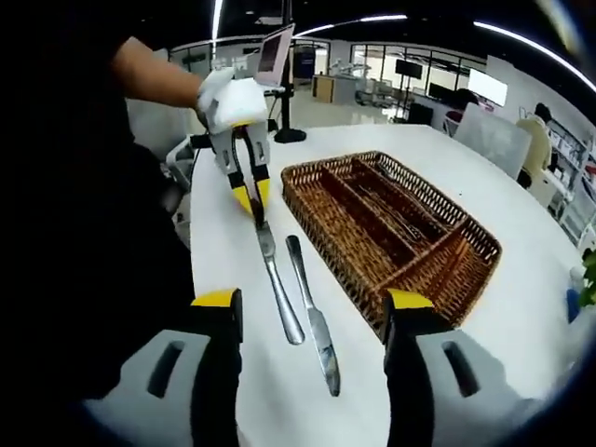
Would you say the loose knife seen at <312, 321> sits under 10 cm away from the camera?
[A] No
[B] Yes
A
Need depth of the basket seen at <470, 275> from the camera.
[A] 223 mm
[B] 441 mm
A
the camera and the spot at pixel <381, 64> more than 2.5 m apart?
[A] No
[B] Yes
B
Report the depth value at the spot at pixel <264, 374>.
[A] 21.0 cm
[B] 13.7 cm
B
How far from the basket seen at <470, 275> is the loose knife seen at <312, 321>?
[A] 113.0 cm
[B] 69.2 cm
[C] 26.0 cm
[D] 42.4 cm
C
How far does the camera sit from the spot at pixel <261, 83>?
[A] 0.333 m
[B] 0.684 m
B
